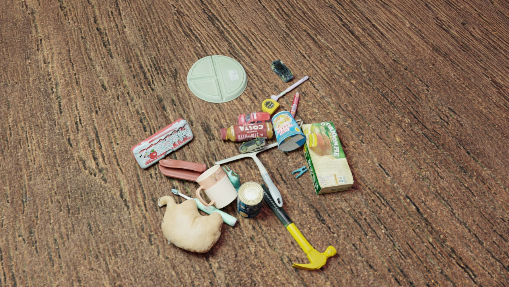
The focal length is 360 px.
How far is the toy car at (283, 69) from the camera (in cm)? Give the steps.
Endpoints: (273, 61), (290, 80)
Physical size ≈ 10.1 cm
Size in the image = √((290 - 273)² + (80 - 61)²) = 25 px
Depth = focal length · physical size / size in the image = 360 · 10.1 / 25 = 145.4 cm
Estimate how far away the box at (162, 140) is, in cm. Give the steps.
Endpoints: (135, 159), (190, 126)
Physical size ≈ 20.4 cm
Size in the image = √((190 - 135)² + (159 - 126)²) = 64 px
Depth = focal length · physical size / size in the image = 360 · 20.4 / 64 = 114.7 cm
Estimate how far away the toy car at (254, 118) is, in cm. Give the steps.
Endpoints: (237, 119), (270, 116)
Physical size ≈ 11.5 cm
Size in the image = √((270 - 237)² + (119 - 116)²) = 33 px
Depth = focal length · physical size / size in the image = 360 · 11.5 / 33 = 125.5 cm
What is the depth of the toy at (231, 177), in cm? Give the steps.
Endpoints: (223, 165), (238, 190)
Physical size ≈ 9.0 cm
Size in the image = √((238 - 223)² + (190 - 165)²) = 29 px
Depth = focal length · physical size / size in the image = 360 · 9.0 / 29 = 111.7 cm
